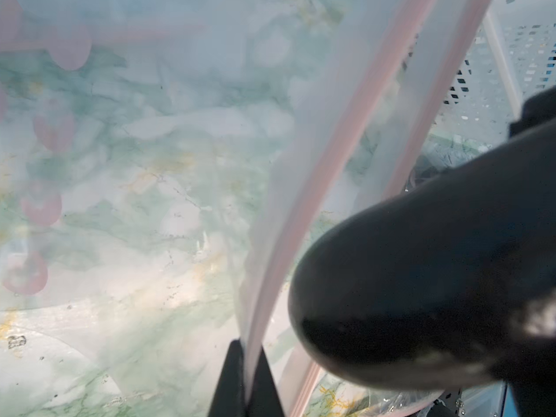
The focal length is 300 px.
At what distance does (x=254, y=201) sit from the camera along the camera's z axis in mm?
256

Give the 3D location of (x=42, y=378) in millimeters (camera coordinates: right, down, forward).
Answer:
(-154, 104, 180)

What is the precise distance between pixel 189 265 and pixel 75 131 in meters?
0.121

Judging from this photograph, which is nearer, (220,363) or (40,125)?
(40,125)

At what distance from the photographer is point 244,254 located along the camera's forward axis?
0.258 m

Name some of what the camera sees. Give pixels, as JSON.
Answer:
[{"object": "clear zip-top bag", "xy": [320, 160]}]

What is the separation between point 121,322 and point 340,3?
1.043 ft

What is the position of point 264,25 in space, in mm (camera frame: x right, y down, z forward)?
(-12, -141, 234)

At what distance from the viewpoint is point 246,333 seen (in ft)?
0.302

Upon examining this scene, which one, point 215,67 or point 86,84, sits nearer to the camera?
point 86,84

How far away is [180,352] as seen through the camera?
0.778 ft

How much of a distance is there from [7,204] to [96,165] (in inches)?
2.07

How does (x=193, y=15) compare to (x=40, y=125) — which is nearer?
(x=40, y=125)

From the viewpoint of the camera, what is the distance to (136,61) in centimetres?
18.2

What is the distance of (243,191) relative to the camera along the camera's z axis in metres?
0.248

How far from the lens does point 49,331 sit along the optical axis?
0.178 m

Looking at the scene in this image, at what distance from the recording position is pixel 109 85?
174 millimetres

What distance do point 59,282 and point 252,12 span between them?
0.758 feet
